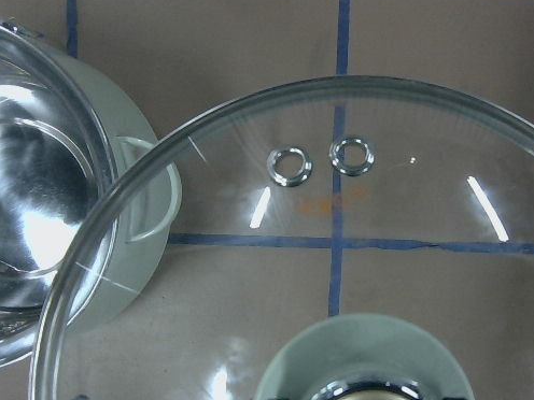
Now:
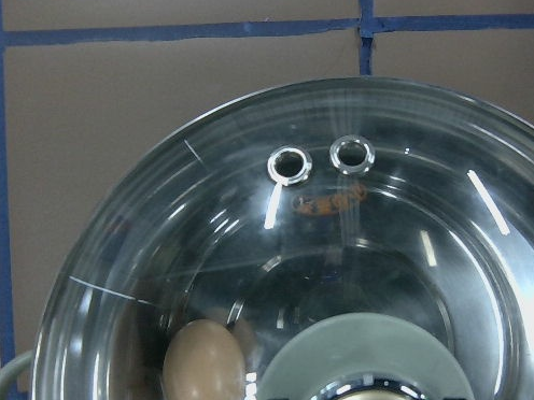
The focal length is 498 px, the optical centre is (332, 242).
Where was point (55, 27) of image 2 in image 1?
out of view
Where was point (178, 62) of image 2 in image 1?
out of view
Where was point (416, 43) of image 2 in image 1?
out of view
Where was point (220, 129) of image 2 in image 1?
moved
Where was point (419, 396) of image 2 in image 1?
moved
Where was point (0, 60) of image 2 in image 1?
out of view
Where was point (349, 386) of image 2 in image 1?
moved
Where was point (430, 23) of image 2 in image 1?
out of view
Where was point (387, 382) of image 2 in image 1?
moved
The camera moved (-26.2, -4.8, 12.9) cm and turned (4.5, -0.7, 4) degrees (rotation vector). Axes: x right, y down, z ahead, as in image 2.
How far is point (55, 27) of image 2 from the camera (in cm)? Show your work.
Same point in image 1: out of view, so can't triangulate
Depth by eye ≈ 32.2 cm
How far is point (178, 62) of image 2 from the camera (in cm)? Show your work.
Same point in image 1: out of view, so can't triangulate
Depth by eye ≈ 32.4 cm
